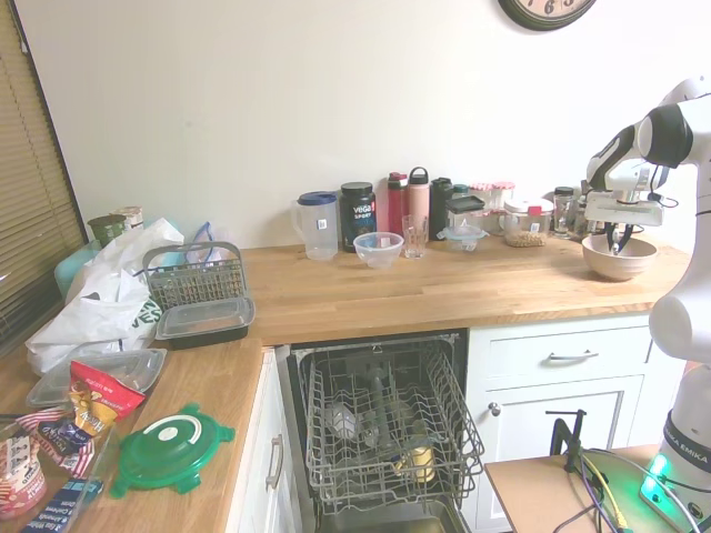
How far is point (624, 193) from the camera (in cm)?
118.9
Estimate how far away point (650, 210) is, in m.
1.205
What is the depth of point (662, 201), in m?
1.169
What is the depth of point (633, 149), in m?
0.940
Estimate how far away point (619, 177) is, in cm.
108.7
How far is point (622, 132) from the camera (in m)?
0.961
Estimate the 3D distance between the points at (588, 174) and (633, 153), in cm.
17.9
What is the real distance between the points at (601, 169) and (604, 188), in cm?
7.7
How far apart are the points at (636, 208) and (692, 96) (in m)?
0.506
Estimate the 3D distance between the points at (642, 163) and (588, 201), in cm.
20.9
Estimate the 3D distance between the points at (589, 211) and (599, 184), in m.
0.181
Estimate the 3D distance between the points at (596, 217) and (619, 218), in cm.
5.9
